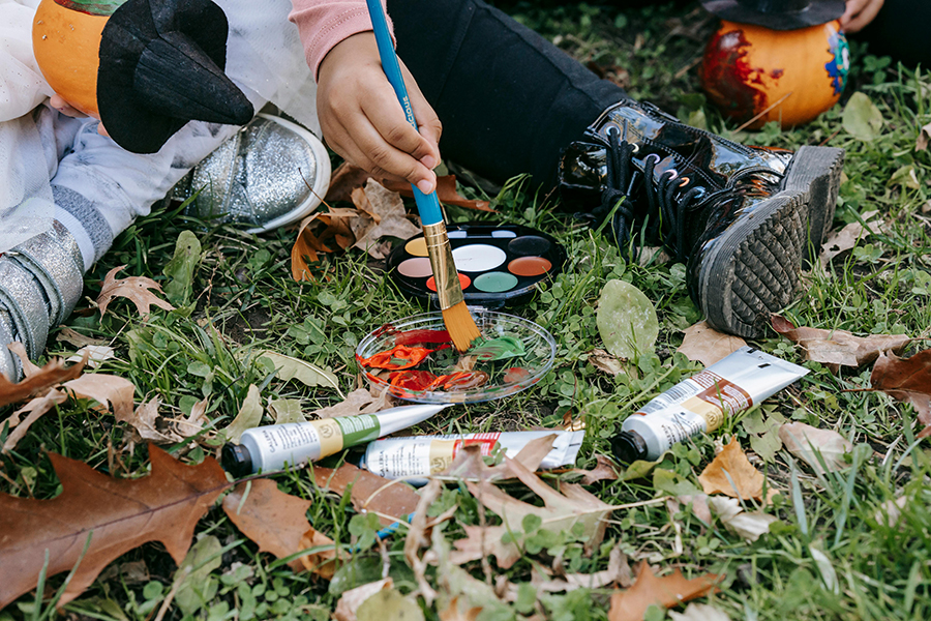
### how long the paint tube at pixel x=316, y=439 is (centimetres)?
around 13.4 cm

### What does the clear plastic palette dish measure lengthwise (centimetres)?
around 13.0 cm

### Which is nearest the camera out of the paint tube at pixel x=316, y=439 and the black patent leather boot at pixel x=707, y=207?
the paint tube

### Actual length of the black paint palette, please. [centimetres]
around 13.0 cm

